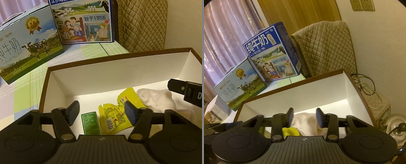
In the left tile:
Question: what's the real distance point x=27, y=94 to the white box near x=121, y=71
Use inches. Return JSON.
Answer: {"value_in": 12.0}

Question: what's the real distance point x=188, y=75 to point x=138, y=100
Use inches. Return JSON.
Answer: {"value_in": 6.8}

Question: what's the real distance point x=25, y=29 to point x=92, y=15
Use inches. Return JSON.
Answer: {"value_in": 9.2}

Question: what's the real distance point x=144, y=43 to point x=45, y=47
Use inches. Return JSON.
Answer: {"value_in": 22.0}

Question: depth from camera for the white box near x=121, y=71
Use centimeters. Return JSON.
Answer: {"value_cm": 26.0}

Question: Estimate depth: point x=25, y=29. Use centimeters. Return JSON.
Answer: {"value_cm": 29.0}

